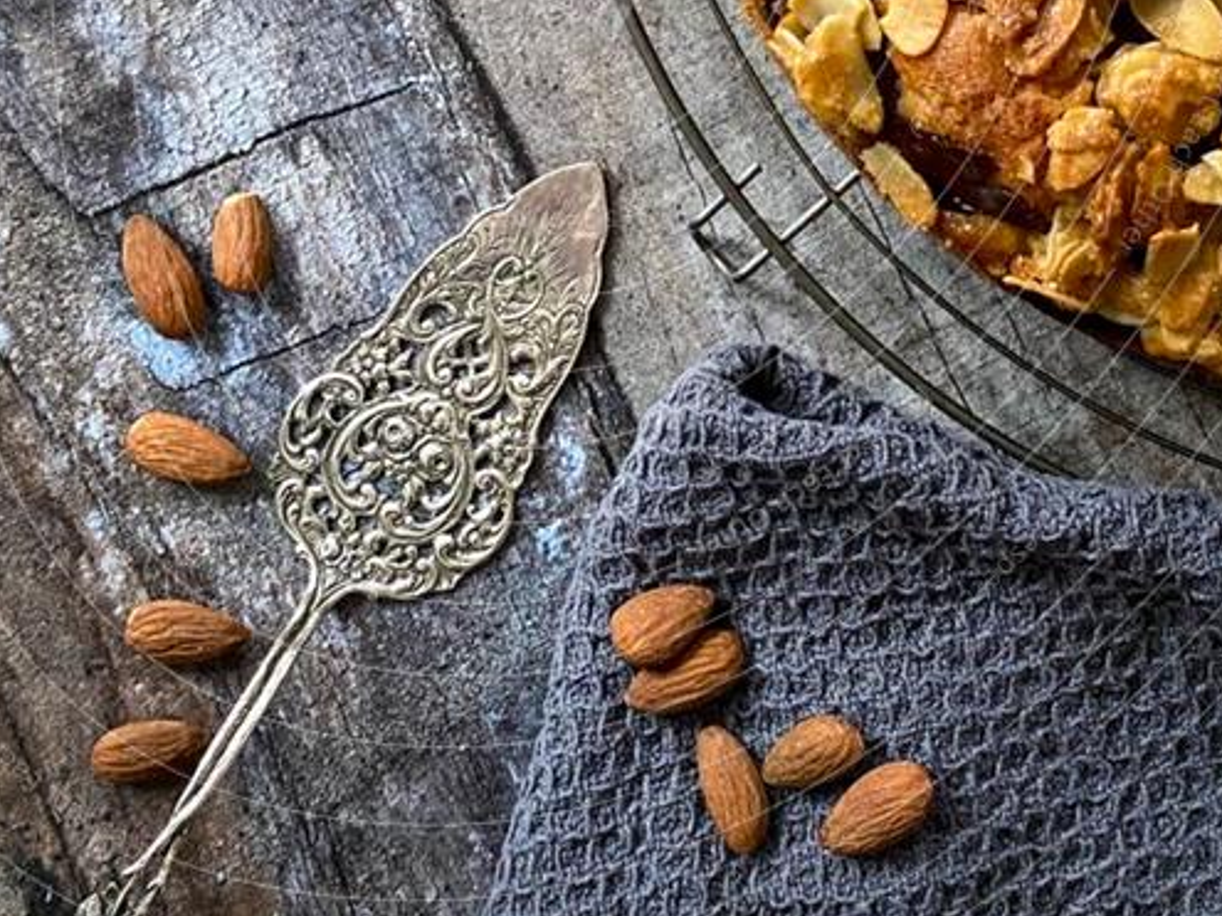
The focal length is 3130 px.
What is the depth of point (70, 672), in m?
0.553
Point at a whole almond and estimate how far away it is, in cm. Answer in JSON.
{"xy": [161, 280], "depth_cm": 55.2}
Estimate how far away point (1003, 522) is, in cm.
51.8
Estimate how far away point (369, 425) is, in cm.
54.9
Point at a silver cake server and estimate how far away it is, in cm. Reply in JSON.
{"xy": [403, 462], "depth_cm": 55.0}
